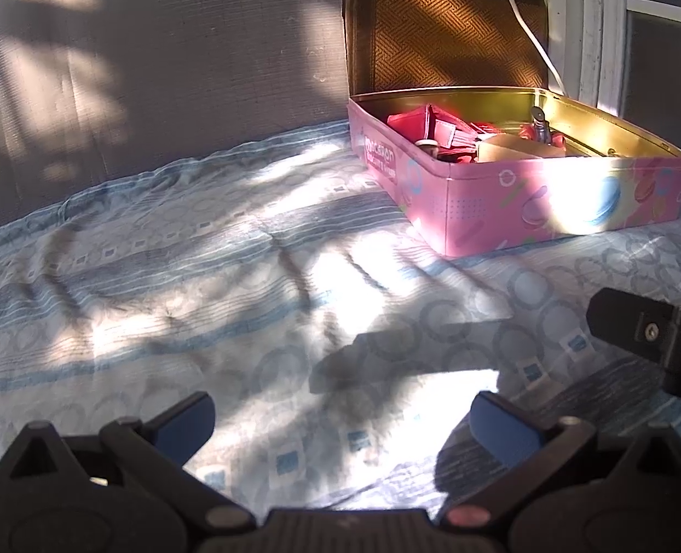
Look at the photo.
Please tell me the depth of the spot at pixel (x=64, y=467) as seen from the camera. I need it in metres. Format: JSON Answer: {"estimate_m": 0.061}
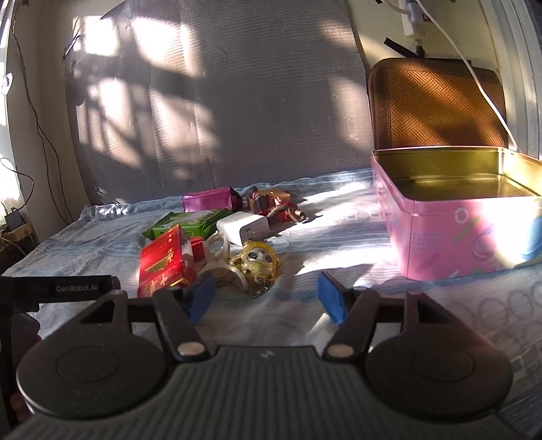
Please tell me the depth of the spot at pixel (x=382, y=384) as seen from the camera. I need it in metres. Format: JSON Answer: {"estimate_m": 0.042}
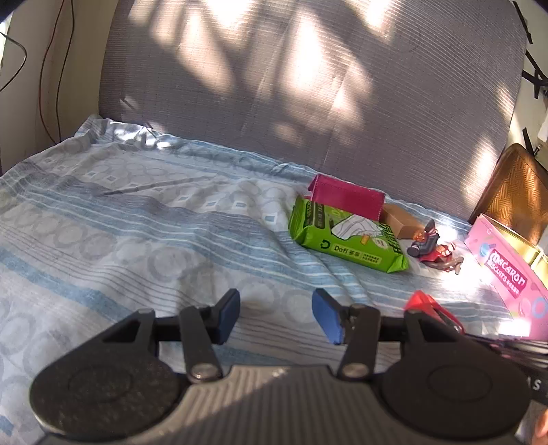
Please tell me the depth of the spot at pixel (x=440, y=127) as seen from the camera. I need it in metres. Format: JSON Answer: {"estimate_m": 0.350}
